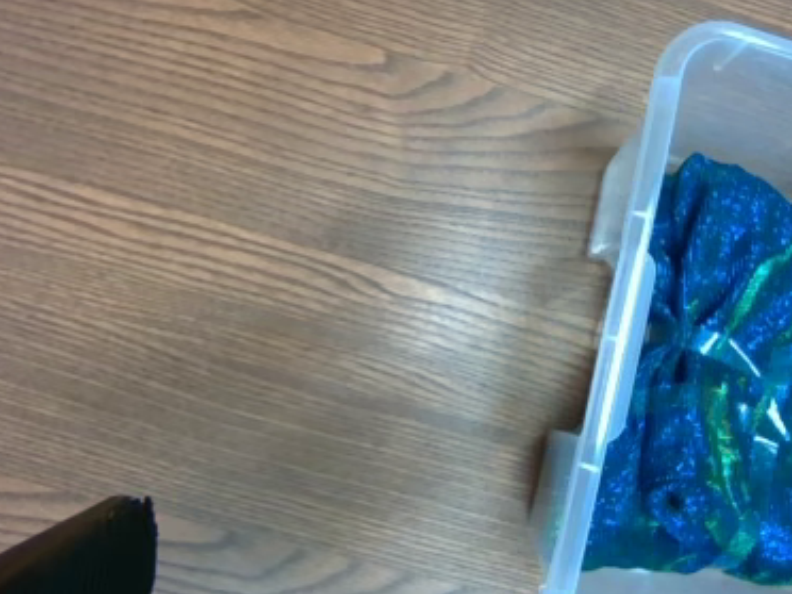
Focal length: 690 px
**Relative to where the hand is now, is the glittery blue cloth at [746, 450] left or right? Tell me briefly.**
Right, that's it.

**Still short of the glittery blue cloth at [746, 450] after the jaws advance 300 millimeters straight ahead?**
no

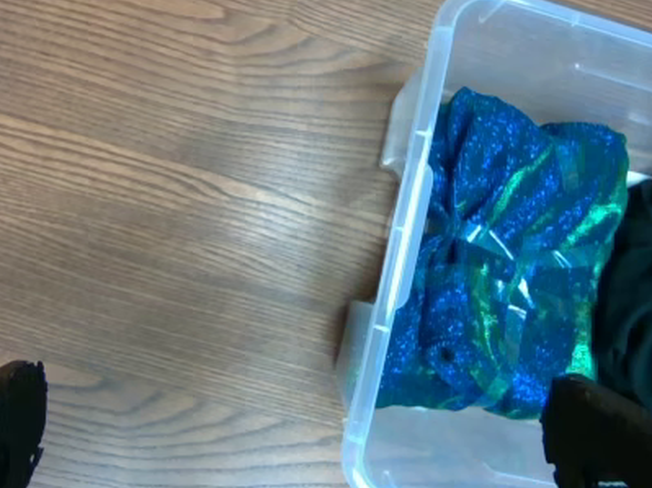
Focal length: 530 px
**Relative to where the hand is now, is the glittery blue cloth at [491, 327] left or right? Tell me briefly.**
Right, that's it.

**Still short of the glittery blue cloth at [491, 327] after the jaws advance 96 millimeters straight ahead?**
yes

